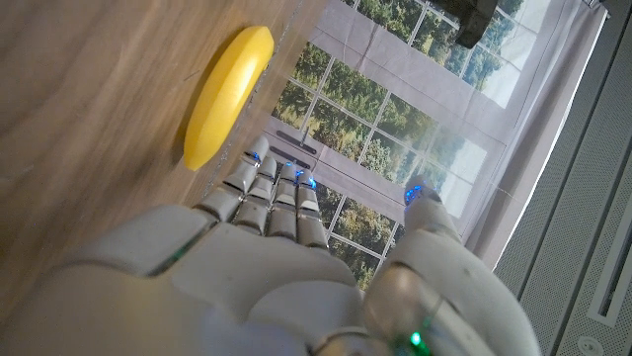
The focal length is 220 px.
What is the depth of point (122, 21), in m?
0.100
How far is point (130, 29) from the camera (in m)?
0.106
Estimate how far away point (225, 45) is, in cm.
19.9
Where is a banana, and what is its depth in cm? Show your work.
Position in the image: (242, 63)
Edges: (184, 165), (262, 27)
Size in pixels = √((262 - 184)² + (165 - 27)²) = 159 px
True size ≈ 14.4 cm
Depth = focal length · true size / size in pixels = 220 · 14.4 / 159 = 19.9 cm
